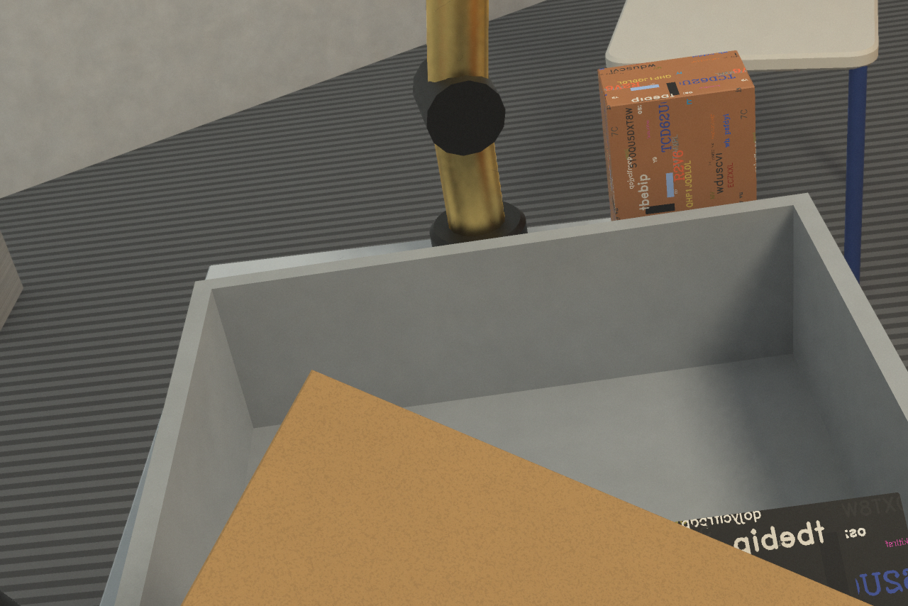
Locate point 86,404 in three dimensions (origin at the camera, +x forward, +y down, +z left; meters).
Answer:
(2.322, 0.186, 0.669)

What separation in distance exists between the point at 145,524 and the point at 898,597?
35.9 centimetres

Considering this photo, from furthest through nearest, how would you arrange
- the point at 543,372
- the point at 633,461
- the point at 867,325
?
the point at 543,372 → the point at 633,461 → the point at 867,325

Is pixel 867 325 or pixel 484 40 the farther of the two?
pixel 484 40

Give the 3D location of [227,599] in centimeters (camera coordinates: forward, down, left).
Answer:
(42.6, 9.9, 7.6)

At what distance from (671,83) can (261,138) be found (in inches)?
94.45

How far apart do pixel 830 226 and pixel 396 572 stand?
2154 millimetres

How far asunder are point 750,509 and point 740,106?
26.8 centimetres

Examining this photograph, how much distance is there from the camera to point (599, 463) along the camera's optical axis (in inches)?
31.69

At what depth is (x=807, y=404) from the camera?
82.2cm

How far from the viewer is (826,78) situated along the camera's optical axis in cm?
297.7

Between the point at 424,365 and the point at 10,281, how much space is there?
78.67 inches

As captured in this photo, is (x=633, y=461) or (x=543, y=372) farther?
(x=543, y=372)

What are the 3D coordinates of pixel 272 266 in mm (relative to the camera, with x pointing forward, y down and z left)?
(1072, -31, 153)

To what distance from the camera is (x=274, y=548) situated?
442mm

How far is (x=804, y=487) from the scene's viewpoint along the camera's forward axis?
76.1cm

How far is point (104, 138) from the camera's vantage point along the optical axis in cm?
316.1

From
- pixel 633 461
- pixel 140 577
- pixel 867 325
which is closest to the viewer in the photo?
pixel 140 577

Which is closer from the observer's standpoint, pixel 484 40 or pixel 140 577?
pixel 140 577

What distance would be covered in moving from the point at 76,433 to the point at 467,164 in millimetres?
1496

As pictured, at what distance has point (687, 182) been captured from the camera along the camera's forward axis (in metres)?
0.873

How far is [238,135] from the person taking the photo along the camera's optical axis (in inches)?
125.62

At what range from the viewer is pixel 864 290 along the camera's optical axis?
89.07 inches
